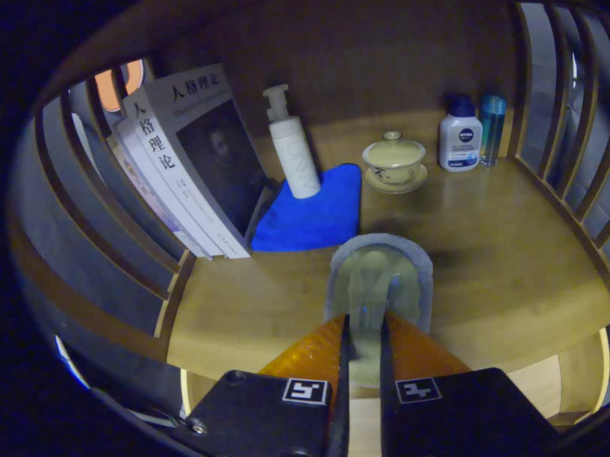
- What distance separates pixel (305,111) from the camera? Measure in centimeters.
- 30.7 centimeters.
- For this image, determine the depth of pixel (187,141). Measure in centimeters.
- 21.2 centimeters.
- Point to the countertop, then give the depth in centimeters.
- (510,247), 19.0 centimeters
